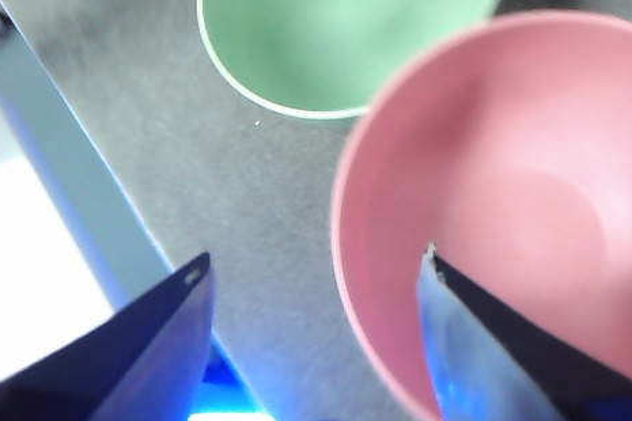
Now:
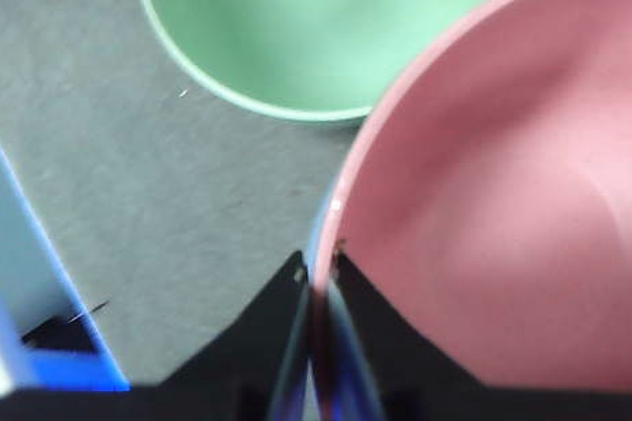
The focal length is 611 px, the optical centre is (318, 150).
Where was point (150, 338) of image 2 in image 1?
[251, 326]
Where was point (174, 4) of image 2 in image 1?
[235, 49]
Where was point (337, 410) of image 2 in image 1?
on the gripper
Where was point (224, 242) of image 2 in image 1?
[302, 239]
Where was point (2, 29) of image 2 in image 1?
[116, 97]
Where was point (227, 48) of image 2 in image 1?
[282, 77]
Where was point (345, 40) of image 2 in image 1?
[382, 56]
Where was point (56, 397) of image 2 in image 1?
on the gripper
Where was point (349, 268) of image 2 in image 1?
on the gripper
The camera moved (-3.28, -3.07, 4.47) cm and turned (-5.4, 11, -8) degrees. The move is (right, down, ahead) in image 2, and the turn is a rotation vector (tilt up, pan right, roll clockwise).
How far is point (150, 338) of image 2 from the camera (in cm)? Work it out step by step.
In image 1: (251, 326)
Lens distortion: small
Corrected for the turn = (251, 326) rotated by (5.4, -11, 8) degrees = (111, 252)
Shift in y = 252 − 338 = -86 px
Pixels from centre = 252 − 150 = 102 px
Depth = (focal length × move down − pixels from centre × move ahead) ÷ shift = (611 × (-3.07) − 102 × 4.47) ÷ (-86) = (-1875.77 − 455.94) ÷ (-86) = -2331.71 ÷ (-86) = 27.1 cm
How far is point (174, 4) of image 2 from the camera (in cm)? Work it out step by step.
In image 1: (235, 49)
Lens distortion: small
Corrected for the turn = (235, 49) rotated by (5.4, -11, 8) degrees = (128, -37)
Shift in x = 128 − 174 = -46 px
Pixels from centre = 128 − 318 = -190 px
Depth = (focal length × move right − pixels from centre × move ahead) ÷ shift = (611 × (-3.28) − (-190) × 4.47) ÷ (-46) = (-2004.08 − (-849.3)) ÷ (-46) = -1154.78 ÷ (-46) = 25.1 cm
